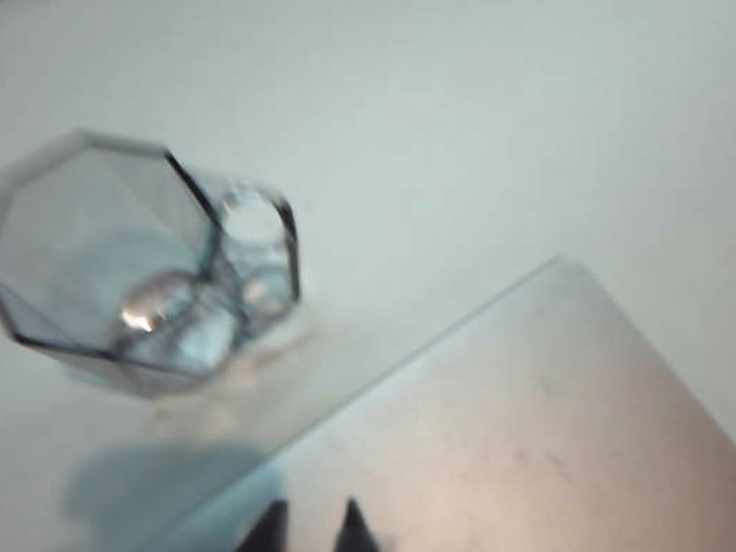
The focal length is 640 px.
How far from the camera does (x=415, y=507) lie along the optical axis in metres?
0.267

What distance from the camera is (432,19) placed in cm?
37.3

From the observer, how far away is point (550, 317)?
29.5cm

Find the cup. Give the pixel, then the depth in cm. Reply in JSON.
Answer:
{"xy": [127, 261], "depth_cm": 32.1}

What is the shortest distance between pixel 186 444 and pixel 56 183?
15.1 cm

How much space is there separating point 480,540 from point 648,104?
252 mm

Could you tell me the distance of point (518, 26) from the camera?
373 millimetres

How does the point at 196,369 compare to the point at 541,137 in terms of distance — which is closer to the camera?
the point at 196,369

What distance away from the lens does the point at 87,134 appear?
0.342 metres

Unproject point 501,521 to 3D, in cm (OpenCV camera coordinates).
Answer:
(5.5, 10.2, 26.6)

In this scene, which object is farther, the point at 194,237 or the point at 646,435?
the point at 194,237

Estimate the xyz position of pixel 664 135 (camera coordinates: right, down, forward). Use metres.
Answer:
(0.164, -0.078, 0.352)

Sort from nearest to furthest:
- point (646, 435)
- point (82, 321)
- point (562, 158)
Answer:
point (646, 435) < point (82, 321) < point (562, 158)

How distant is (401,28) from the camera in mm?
370

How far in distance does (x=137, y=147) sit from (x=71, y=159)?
3.4 cm

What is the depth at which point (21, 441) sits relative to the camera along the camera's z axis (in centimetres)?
29.3

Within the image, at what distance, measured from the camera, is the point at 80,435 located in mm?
295

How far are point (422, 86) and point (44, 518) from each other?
0.929ft

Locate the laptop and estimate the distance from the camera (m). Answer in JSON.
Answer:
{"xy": [548, 451], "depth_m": 0.275}
